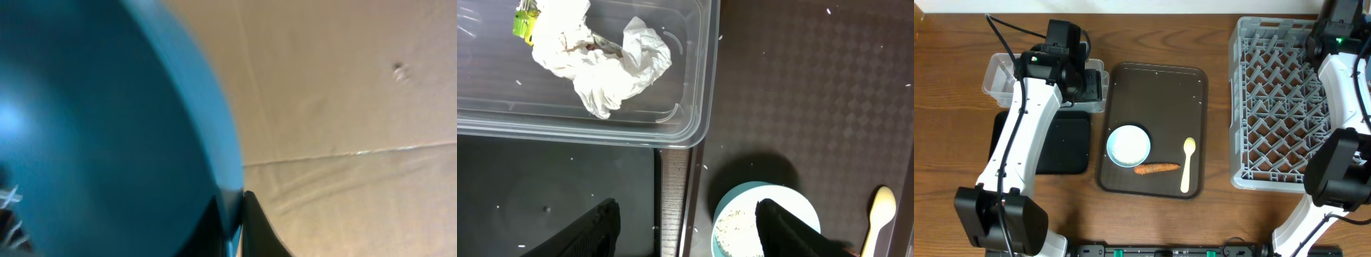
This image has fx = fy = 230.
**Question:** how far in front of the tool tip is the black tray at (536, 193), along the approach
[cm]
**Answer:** around 13.4 cm

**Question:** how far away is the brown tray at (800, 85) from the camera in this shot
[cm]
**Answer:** around 27.7 cm

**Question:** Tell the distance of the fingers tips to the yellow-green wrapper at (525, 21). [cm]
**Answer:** around 23.8 cm

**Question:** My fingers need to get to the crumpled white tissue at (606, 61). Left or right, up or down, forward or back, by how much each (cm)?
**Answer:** left 6.8 cm, up 3.7 cm and forward 13.1 cm

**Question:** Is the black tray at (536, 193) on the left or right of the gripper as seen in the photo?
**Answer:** left

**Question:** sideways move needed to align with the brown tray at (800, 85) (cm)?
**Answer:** right 13.6 cm

